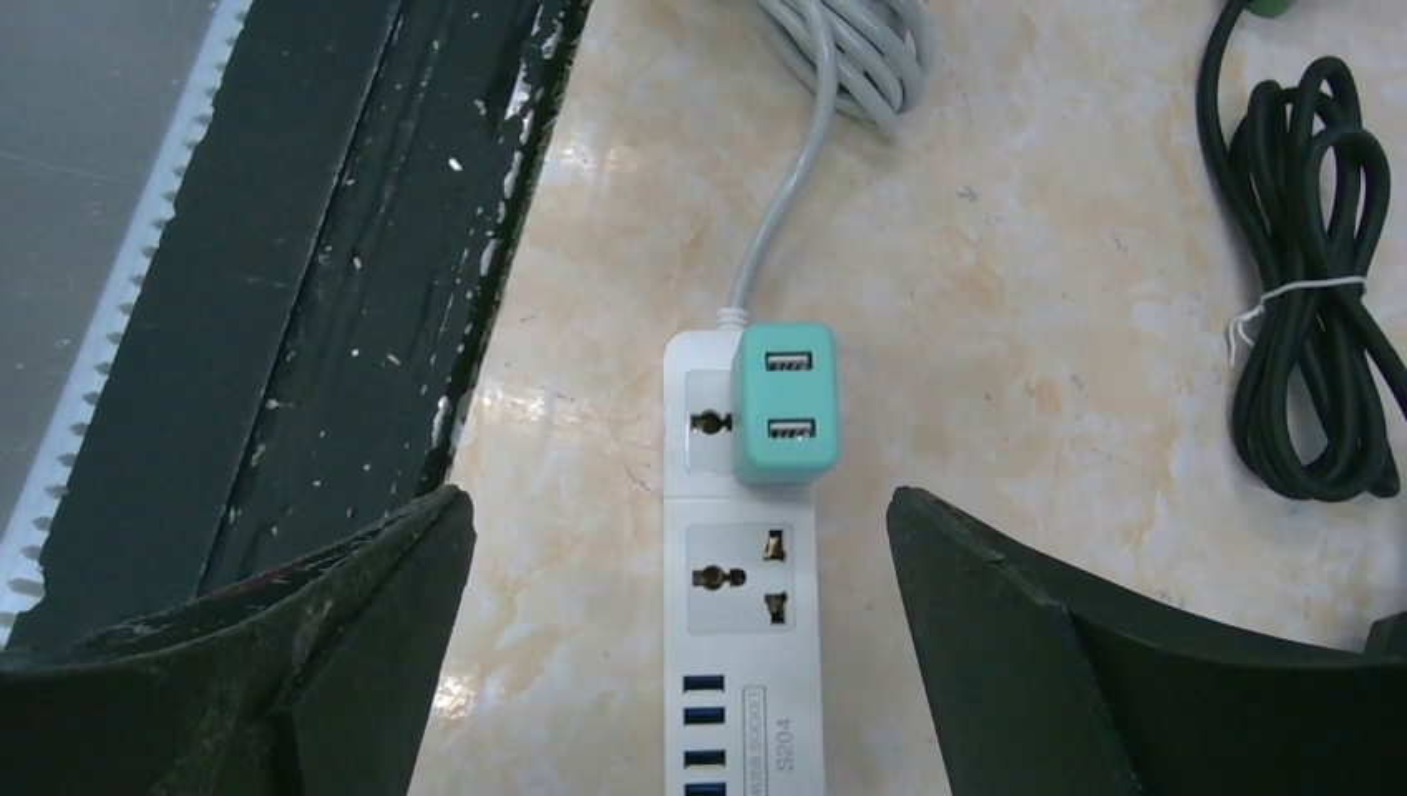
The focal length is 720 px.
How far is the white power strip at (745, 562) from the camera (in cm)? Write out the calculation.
True size ≈ 4.8 cm
Opposite edges: (663, 564), (816, 562)
Size in pixels = √((816 − 663)² + (564 − 562)²) = 153 px
Depth = focal length × true size ÷ size in pixels = 720 × 4.8 ÷ 153 = 22.6 cm
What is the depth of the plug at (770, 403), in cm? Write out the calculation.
True size ≈ 2.7 cm
Opposite edges: (734, 403), (837, 403)
Size in pixels = 837 − 734 = 103 px
Depth = focal length × true size ÷ size in pixels = 720 × 2.7 ÷ 103 = 18.9 cm
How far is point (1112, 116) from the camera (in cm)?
29.4
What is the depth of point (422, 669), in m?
0.119
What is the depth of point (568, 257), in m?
0.271
